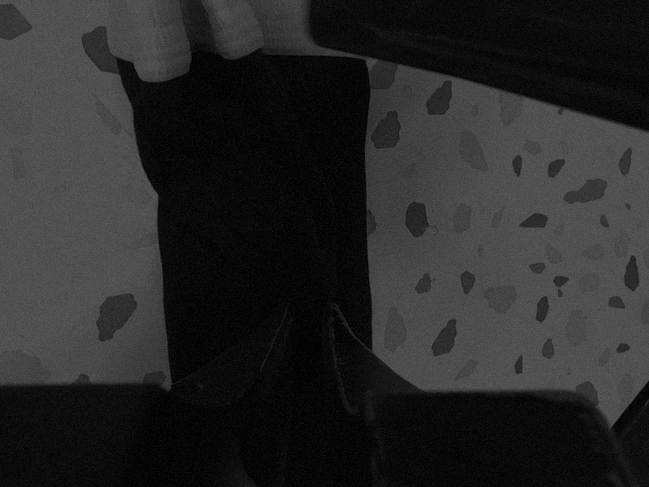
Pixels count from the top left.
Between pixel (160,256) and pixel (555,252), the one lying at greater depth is pixel (555,252).
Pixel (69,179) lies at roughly one hundred forty-one millimetres from the camera.
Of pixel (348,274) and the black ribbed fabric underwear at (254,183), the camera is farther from pixel (348,274).
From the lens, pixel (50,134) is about one hundred thirty-nine millimetres away.
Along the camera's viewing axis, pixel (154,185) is one hundred thirty-six millimetres out.
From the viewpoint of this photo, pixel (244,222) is one hundred thirty-eight millimetres away.
